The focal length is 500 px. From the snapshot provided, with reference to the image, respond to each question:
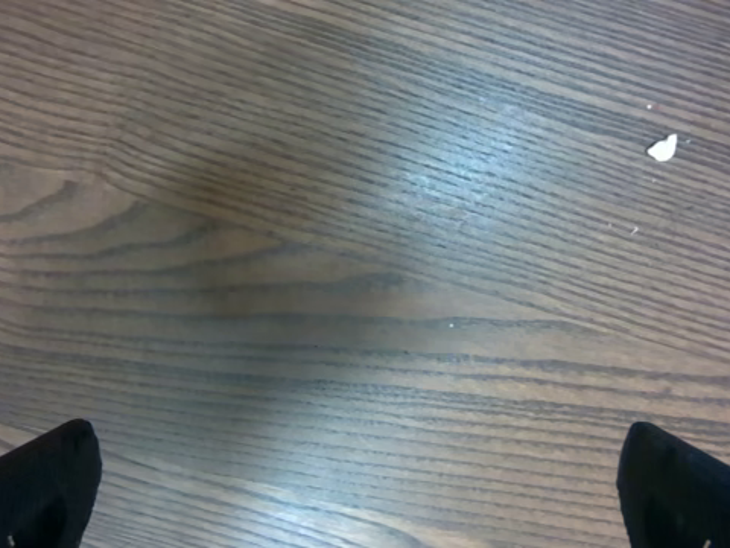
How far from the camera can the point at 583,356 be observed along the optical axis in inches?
9.13

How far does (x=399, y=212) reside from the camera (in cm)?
21.4

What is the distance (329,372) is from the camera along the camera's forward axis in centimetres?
22.8

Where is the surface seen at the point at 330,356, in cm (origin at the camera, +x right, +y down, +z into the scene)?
(-1.6, 3.8, 22.7)

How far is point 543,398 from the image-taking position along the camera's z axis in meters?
0.235

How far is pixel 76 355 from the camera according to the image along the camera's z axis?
0.727 feet

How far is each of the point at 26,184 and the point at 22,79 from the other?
0.042 m

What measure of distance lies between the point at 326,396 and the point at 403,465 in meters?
0.052

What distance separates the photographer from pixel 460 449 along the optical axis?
239 millimetres

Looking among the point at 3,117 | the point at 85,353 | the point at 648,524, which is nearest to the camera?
the point at 648,524

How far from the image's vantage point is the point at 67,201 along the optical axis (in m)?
0.207

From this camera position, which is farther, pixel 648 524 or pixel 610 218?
pixel 610 218

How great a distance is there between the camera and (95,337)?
220 millimetres

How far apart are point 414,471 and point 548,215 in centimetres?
13.6

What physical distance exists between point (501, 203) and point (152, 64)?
156 millimetres

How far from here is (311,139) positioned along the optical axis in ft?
0.678

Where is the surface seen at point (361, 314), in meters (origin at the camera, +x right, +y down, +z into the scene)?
(-0.002, 0.018, 0.223)

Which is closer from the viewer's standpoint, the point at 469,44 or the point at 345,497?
the point at 469,44

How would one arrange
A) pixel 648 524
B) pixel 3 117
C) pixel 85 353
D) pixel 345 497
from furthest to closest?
pixel 345 497
pixel 85 353
pixel 3 117
pixel 648 524

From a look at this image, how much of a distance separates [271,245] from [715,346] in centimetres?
21.1

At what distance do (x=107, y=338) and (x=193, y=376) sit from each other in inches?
1.67

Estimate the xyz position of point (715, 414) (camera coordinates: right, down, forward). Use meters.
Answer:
(0.169, 0.068, 0.241)
